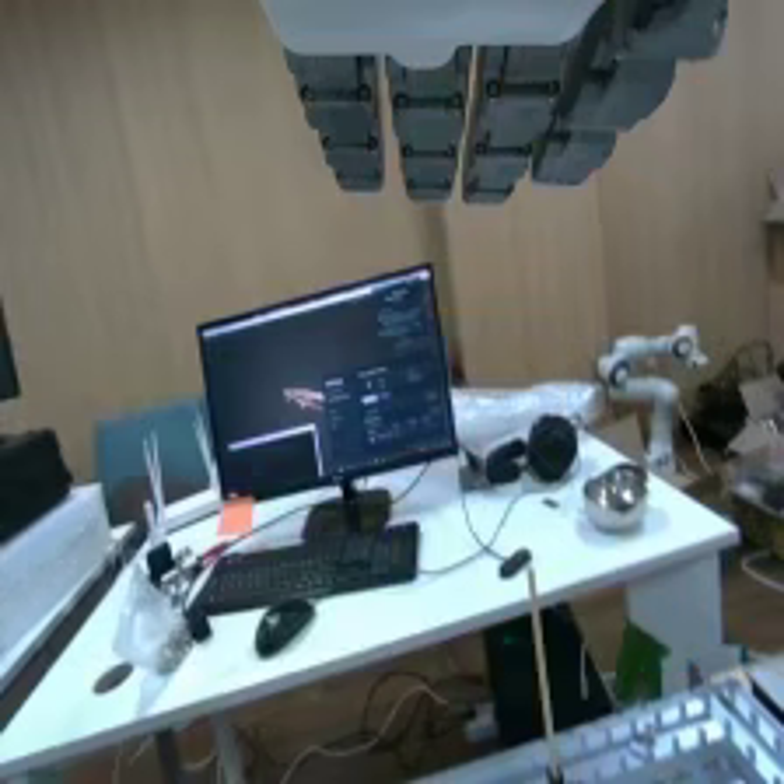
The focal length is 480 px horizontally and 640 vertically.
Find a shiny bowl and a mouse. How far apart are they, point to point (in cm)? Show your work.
Shiny bowl: pixel (617, 498), depth ≈ 86.1 cm
Mouse: pixel (281, 624), depth ≈ 78.3 cm
Gap in the image plane ≈ 60.3 cm
Depth gap = 86.1 - 78.3 = 7.8 cm
Total distance = sqrt(gap in the image plane^2 + depth gap^2) = sqrt(60.3^2 + 7.8^2) = 60.8 cm
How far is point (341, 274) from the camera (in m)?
2.802
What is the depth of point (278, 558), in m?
1.008
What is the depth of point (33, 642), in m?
0.942
